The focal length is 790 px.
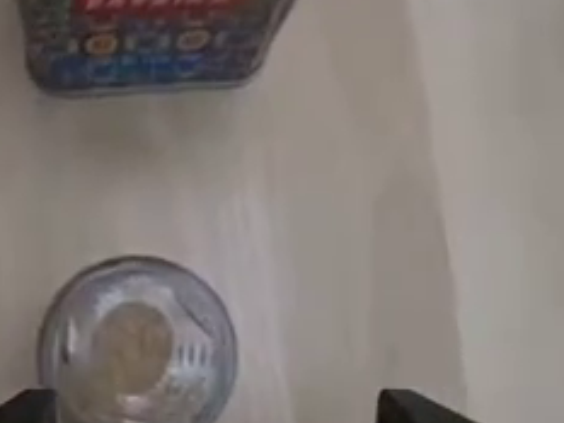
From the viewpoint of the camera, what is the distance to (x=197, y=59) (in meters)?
0.200

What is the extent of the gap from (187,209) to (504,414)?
0.099 meters

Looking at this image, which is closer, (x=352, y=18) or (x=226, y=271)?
(x=226, y=271)

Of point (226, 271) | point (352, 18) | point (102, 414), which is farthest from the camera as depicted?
point (352, 18)

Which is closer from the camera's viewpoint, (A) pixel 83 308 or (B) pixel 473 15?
(A) pixel 83 308

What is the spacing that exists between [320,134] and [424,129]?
2.9 centimetres

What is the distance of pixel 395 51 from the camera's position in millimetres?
233

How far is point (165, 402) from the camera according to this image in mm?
138

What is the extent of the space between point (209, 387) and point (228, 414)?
56 millimetres

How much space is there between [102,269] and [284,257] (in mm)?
75

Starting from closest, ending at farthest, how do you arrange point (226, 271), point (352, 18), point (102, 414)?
point (102, 414)
point (226, 271)
point (352, 18)

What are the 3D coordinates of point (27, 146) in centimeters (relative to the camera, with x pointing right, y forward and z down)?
(-6.7, 20.1, -1.8)

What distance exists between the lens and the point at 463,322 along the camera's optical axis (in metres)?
0.218

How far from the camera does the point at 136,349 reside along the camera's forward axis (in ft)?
0.452

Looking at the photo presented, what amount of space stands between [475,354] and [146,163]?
0.101 m

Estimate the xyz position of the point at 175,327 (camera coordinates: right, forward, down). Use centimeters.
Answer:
(-2.0, 14.2, 2.1)

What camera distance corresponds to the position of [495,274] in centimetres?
22.4

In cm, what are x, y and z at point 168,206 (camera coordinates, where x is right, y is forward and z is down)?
(-3.0, 20.7, -0.1)

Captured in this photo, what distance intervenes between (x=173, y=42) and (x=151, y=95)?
0.028m

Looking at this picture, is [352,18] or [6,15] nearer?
[6,15]

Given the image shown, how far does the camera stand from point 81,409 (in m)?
0.135

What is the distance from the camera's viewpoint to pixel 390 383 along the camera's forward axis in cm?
21.0

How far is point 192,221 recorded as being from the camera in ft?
0.680
